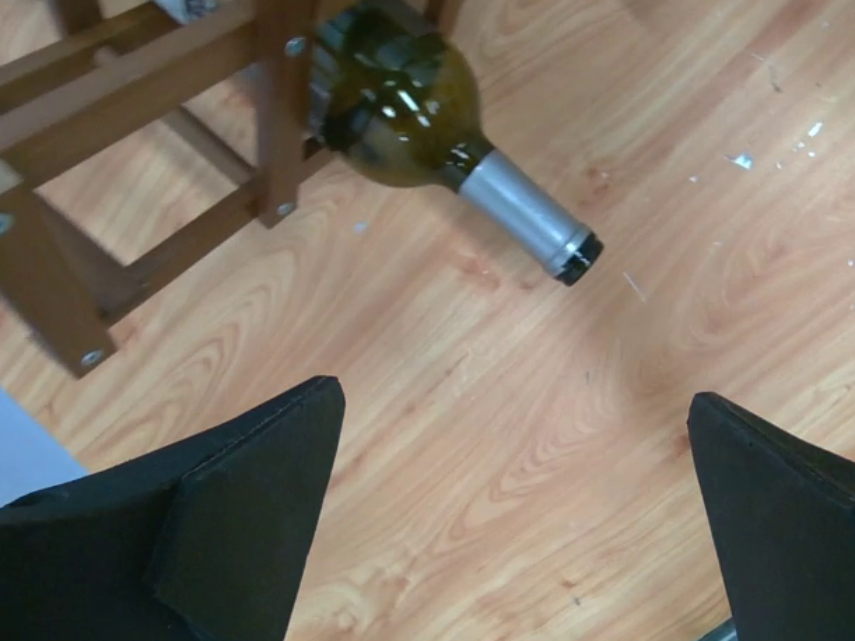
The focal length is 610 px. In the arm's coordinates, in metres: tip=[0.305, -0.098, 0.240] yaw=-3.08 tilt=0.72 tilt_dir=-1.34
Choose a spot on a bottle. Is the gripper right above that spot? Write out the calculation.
Bottle: pixel (395, 94)
Going straight down, the gripper lands at: (572, 291)
Offset right in the image ≈ -0.070 m
Offset up in the image ≈ 0.095 m
Image right, in the arm's axes = (cos(yaw), sin(yaw)) = (cos(-3.08), sin(-3.08)) = (-0.998, -0.062)
Image up, in the arm's axes = (-sin(yaw), cos(yaw)) = (0.062, -0.998)
Move = offset right × image right + offset up × image up = -0.070 × (-0.998, -0.062) + 0.095 × (0.062, -0.998) = (0.076, -0.090) m
New position = tip + move = (0.305, -0.098) + (0.076, -0.090) = (0.381, -0.188) m
Distance to move = √(0.076² + (-0.090)²) = 0.118 m
Lined up (within 0.02 m)? 0.118 ≥ 0.02, so no
